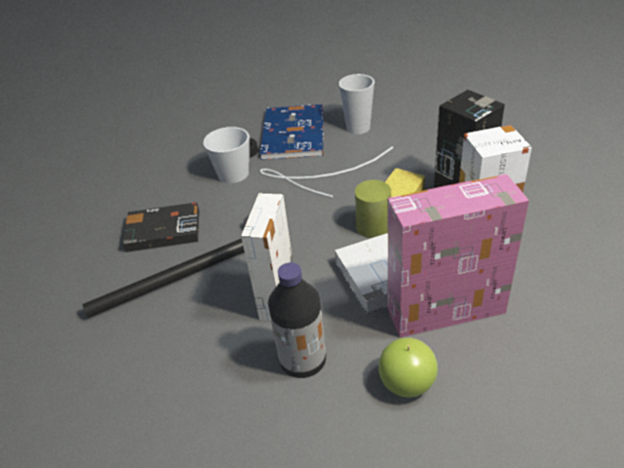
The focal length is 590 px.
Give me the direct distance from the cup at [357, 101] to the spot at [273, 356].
Just about 610 mm.
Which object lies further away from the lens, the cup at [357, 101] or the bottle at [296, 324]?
I'd go with the cup.
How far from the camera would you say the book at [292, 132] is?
1297 mm.
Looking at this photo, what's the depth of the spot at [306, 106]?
Approximately 1377 mm.
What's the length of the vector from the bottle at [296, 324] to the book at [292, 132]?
About 645 mm.
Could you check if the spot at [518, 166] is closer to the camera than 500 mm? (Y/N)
N
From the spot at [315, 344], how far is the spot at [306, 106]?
Close to 738 mm.
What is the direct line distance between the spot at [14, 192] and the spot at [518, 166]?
Approximately 1005 mm.
